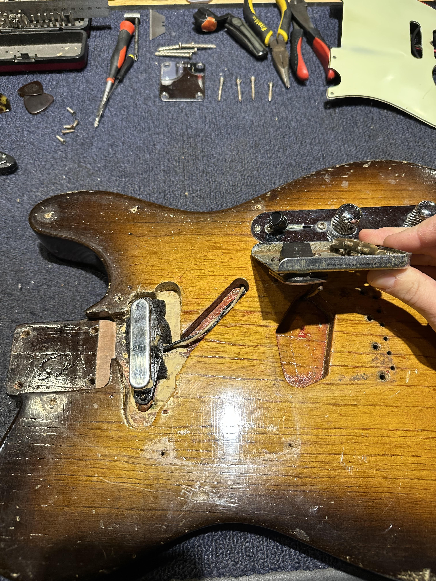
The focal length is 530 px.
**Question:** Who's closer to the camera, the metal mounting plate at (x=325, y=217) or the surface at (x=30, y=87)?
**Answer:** The metal mounting plate at (x=325, y=217).

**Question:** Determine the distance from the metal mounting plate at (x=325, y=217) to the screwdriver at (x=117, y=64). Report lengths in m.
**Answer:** Roughly 0.292 metres.

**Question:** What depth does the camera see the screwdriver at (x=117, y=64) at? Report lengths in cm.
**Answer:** Roughly 55.6 centimetres.

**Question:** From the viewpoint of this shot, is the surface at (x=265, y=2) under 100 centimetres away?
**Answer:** Yes.

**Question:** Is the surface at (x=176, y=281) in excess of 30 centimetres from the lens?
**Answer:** Yes.

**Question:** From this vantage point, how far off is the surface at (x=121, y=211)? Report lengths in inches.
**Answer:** Roughly 16.9 inches.

